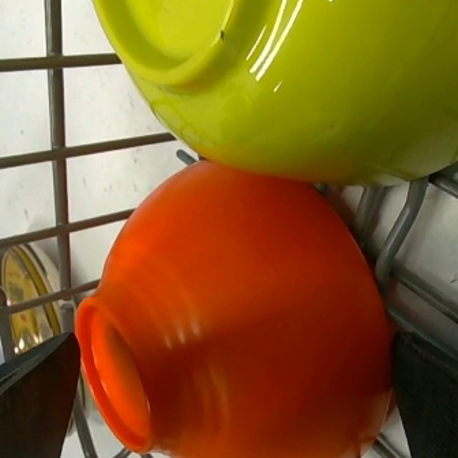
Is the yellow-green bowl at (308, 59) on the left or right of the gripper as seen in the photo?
Right.

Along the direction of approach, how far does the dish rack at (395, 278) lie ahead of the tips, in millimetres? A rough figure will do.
11 mm.

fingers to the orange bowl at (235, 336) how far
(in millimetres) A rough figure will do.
17 mm.

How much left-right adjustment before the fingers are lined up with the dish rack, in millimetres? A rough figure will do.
45 mm to the right.

